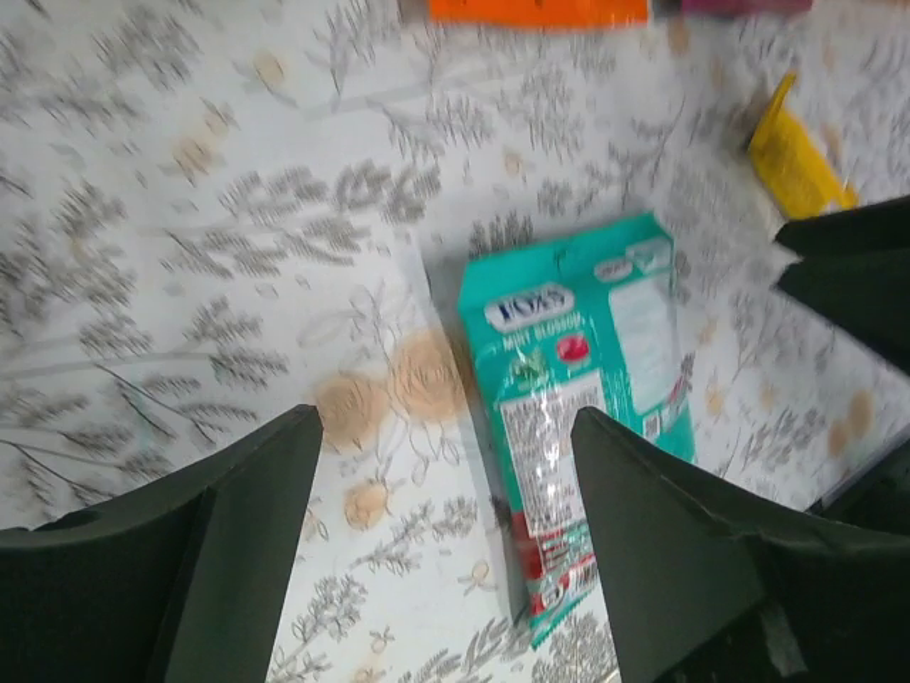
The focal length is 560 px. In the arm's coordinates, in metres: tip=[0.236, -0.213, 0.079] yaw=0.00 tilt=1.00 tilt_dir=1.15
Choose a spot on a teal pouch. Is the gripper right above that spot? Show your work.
Teal pouch: at (570, 319)
Spot straight below the gripper: (347, 398)
Gap right in the picture ≈ 0.090 m
Gap up in the picture ≈ 0.031 m
Picture right, in the arm's axes = (cos(yaw), sin(yaw)) = (cos(0.00), sin(0.00)) = (1.000, 0.000)
Picture up, in the arm's axes = (-sin(yaw), cos(yaw)) = (0.000, 1.000)
Move = gap right × picture right + gap up × picture up = 0.090 × (1.000, 0.000) + 0.031 × (0.000, 1.000) = (0.090, 0.031) m
Goal = tip + move = (0.236, -0.213) + (0.090, 0.031) = (0.326, -0.182) m
Length of the move = √(0.090² + 0.031²) = 0.095 m
Lined up (within 0.02 m)? 0.095 ≥ 0.02, so no
